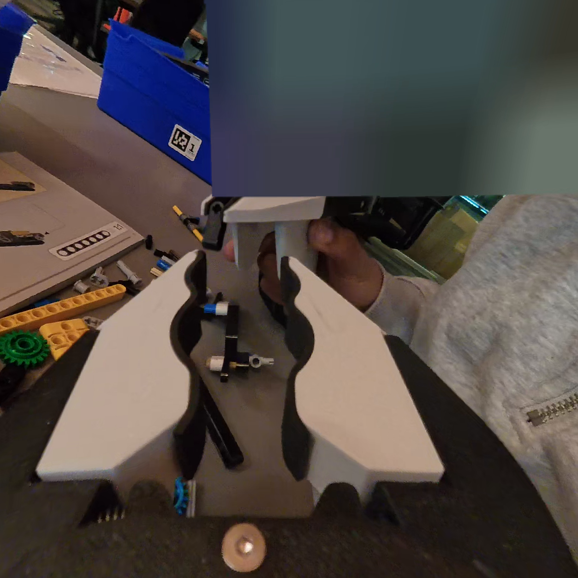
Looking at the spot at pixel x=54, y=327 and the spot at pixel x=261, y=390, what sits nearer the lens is the spot at pixel x=54, y=327.
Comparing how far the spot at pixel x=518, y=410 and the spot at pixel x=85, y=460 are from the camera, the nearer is the spot at pixel x=85, y=460.
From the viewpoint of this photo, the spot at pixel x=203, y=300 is 28.3 centimeters away.
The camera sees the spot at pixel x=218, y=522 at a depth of 5.2 centimeters.
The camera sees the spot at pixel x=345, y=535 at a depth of 5.2 centimeters.
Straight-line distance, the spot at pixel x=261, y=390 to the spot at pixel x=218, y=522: 20.0 centimeters.
